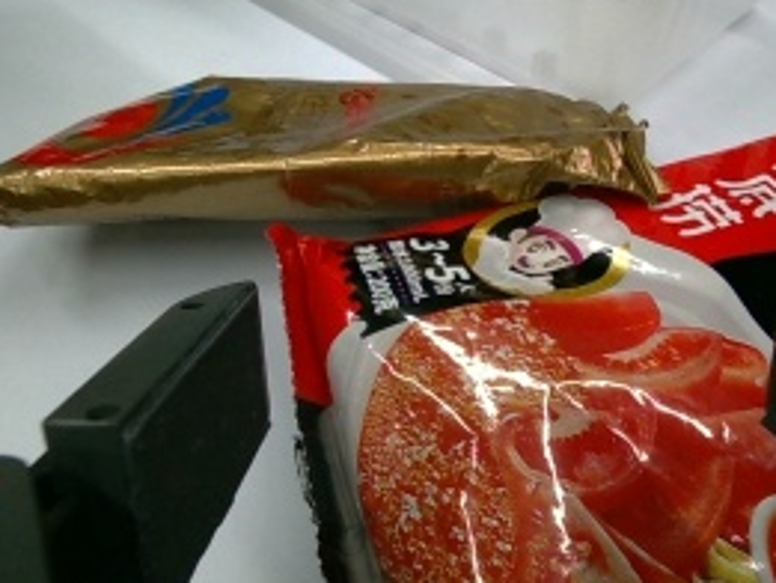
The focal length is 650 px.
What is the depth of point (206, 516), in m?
0.08
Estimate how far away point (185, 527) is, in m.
0.07
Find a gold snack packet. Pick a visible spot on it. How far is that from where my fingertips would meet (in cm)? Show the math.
Where the fingertips would meet: at (510, 305), depth ~ 11.2 cm
Gold snack packet: at (254, 150), depth ~ 16.7 cm
Ahead = object depth - fingertip depth = 16.7 - 11.2 = 5.5 cm
Right of the fingertips ~ -6.2 cm
Down from the fingertips ~ -3.7 cm
Straight-line distance = sqrt(ahead**2 + right**2 + down**2) = sqrt(5.5**2 + (-6.2)**2 + (-3.7)**2) = 9.1 cm
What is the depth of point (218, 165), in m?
0.16
